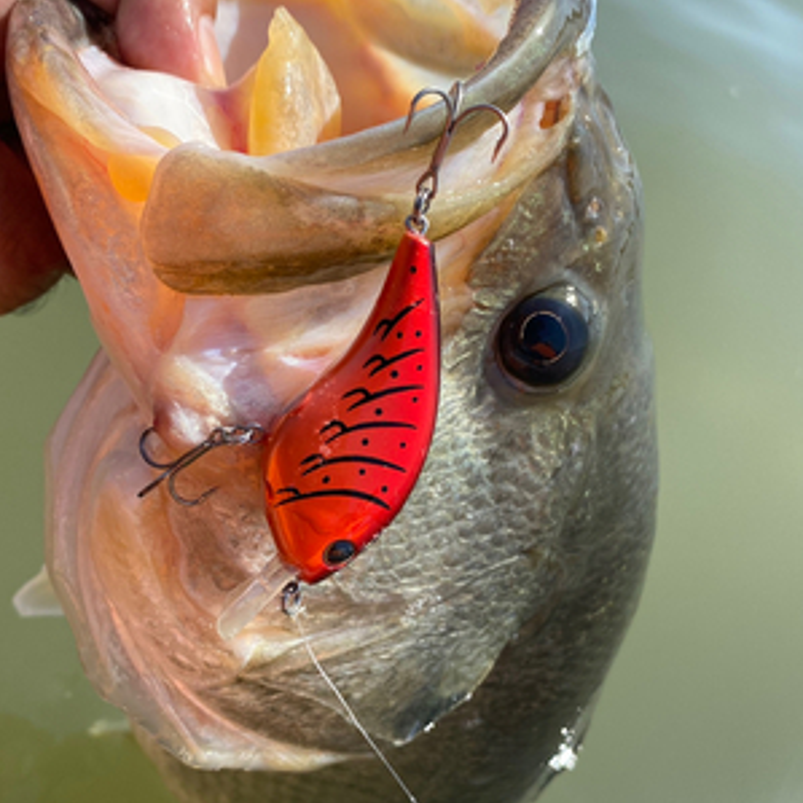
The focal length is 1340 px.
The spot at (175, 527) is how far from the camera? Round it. 25 centimetres
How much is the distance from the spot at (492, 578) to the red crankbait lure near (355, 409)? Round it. 7 centimetres
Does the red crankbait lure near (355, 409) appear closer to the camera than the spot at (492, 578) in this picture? yes
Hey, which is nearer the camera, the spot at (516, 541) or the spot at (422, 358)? the spot at (422, 358)
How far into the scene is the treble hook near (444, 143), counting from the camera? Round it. 20 centimetres
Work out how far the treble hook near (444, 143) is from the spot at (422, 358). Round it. 3 centimetres
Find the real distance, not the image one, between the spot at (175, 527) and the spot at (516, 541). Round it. 7 centimetres
